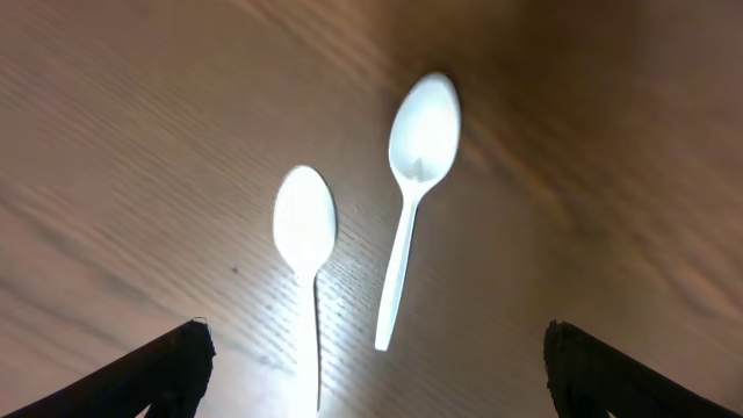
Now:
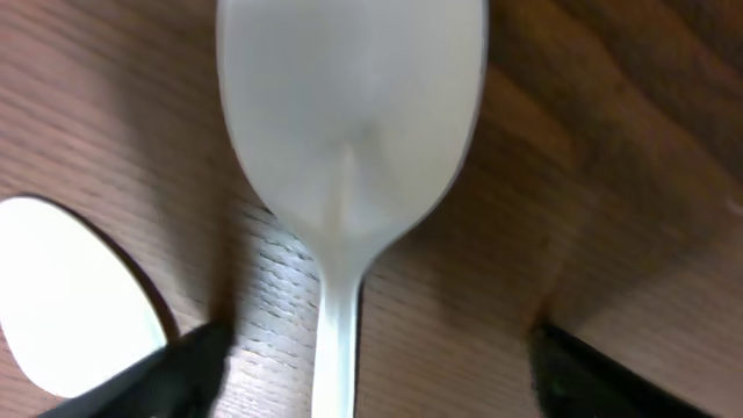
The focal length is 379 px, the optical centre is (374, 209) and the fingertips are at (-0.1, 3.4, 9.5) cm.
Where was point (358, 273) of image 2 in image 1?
[417, 199]
